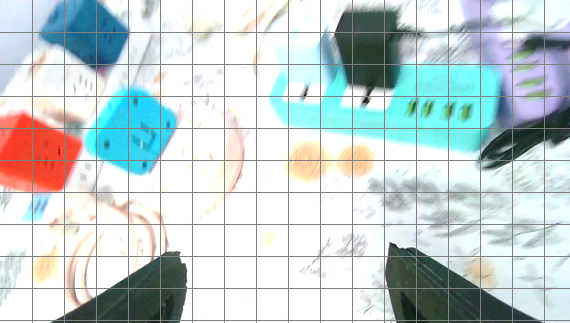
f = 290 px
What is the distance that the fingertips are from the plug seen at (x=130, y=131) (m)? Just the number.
0.192
